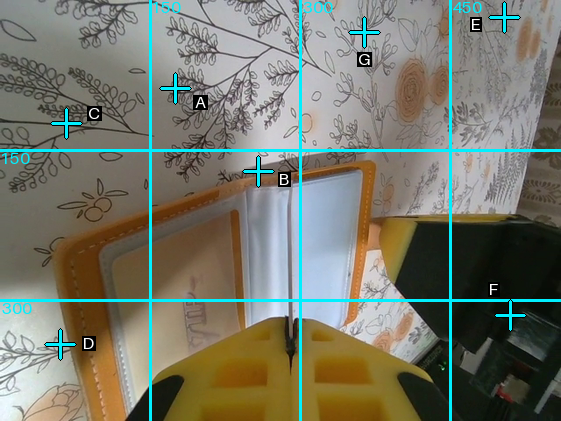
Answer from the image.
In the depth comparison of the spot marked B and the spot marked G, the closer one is the spot marked B.
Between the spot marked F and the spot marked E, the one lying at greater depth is the spot marked E.
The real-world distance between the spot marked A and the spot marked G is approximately 0.11 m.
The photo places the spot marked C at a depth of 0.10 m.
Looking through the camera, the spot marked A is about 0.11 m away.
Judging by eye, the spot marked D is 0.11 m from the camera.
